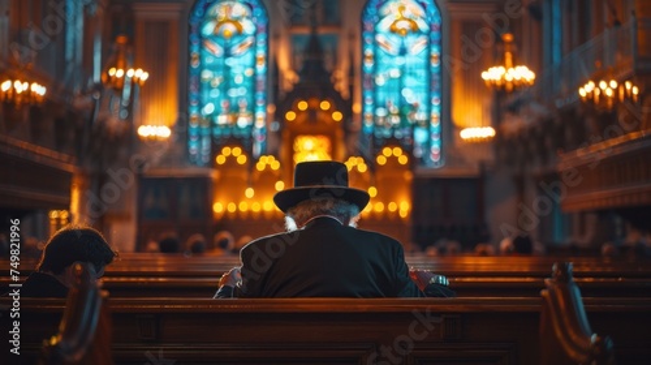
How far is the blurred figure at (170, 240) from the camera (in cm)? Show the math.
Edges: (169, 231), (169, 253)
Physical span ~ 30.5 cm
Span in pixels = 253 - 231 = 22 px
Focal length ~ 1050 px
Distance = focal length * physical span / span in pixels = 1050 * 30.5 / 22 = 1455.7 cm
